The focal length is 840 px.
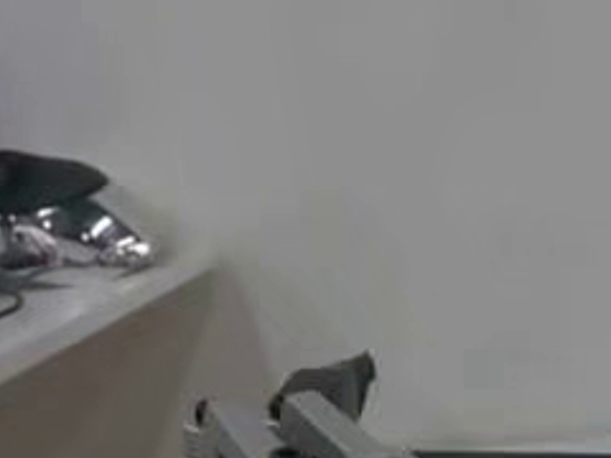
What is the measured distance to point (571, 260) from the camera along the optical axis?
651mm

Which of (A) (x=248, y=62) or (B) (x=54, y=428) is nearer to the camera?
(A) (x=248, y=62)

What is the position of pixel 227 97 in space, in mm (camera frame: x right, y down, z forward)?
(-61, -110, 726)

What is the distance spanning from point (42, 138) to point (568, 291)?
47.0cm

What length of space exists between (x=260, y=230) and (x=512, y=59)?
0.836 ft

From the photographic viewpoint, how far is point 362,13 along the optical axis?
2.223ft

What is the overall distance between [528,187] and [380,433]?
0.246m

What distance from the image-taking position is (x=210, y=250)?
749mm

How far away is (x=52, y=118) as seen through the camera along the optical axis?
784mm

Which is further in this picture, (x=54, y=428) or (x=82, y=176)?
(x=54, y=428)

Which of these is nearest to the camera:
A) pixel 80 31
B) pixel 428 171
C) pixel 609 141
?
pixel 609 141

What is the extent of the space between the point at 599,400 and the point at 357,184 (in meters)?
0.267

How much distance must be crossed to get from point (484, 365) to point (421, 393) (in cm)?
6.0

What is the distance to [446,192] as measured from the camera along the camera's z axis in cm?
67.6

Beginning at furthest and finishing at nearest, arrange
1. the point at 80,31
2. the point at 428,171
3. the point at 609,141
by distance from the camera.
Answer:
the point at 80,31
the point at 428,171
the point at 609,141

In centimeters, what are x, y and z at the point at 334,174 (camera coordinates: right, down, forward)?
(2.6, -4.5, 70.5)

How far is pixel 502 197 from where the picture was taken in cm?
66.2

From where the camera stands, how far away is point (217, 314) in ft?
2.486

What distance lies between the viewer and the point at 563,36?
62.6 cm

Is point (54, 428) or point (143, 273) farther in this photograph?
point (54, 428)

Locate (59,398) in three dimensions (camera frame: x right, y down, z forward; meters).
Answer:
(-0.207, 0.147, 0.818)

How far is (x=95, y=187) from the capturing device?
2.352 ft

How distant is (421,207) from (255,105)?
162mm
